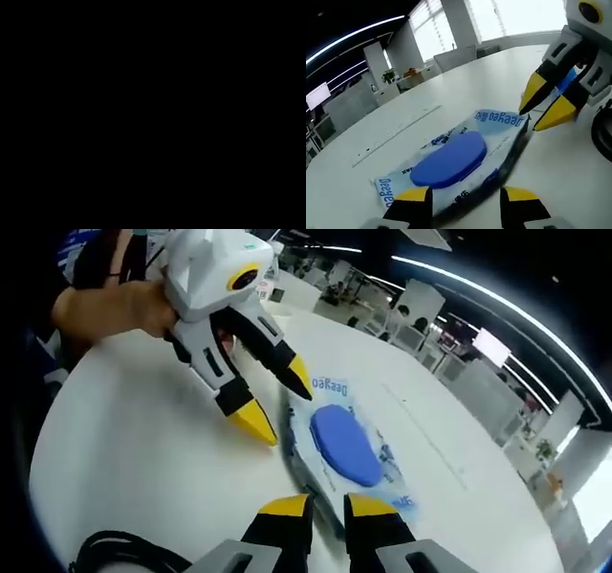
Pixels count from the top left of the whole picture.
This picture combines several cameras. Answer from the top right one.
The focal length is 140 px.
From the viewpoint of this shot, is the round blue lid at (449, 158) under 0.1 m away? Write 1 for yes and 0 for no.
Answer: 0
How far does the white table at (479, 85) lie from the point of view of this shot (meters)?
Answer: Approximately 0.458 m.
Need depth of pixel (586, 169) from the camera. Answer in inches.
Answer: About 3.8 in from the camera.
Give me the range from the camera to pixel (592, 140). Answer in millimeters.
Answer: Around 119 mm.
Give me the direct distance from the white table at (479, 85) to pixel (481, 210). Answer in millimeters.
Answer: 394 mm or so.
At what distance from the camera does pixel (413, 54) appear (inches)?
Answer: 180.8 in from the camera.
